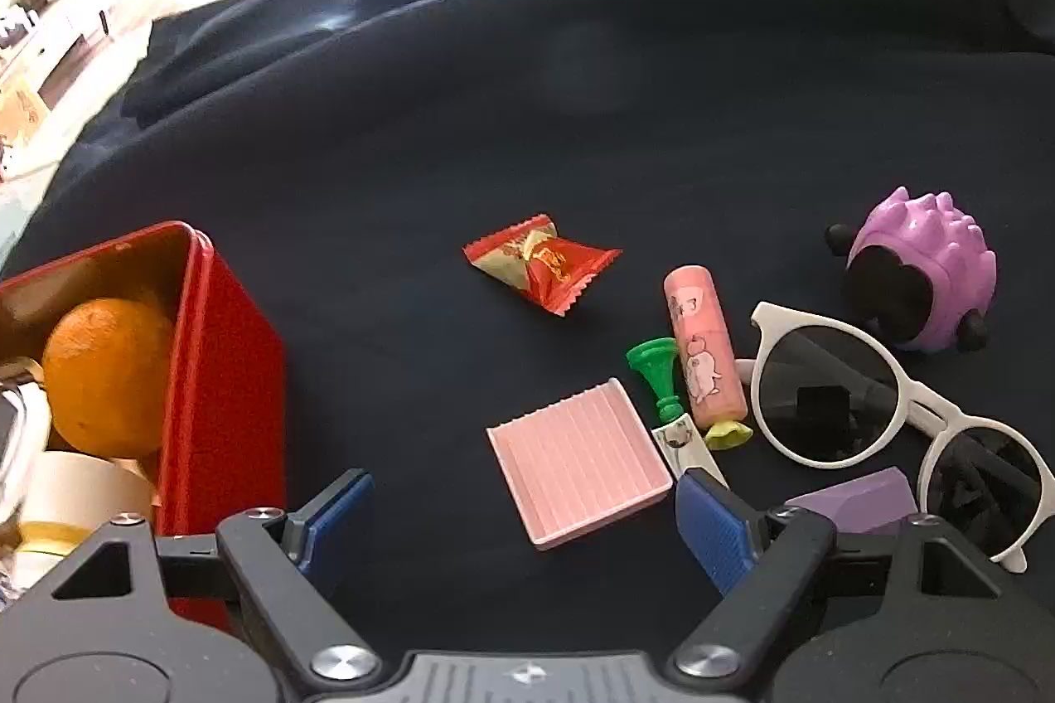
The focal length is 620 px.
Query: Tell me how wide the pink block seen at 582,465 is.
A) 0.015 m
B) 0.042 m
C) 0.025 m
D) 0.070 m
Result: B
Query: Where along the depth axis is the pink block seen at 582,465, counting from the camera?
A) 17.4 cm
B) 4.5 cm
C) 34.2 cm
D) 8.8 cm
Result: A
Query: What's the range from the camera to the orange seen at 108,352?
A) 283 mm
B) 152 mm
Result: B
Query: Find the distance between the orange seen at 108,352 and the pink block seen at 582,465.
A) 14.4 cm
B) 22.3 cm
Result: A
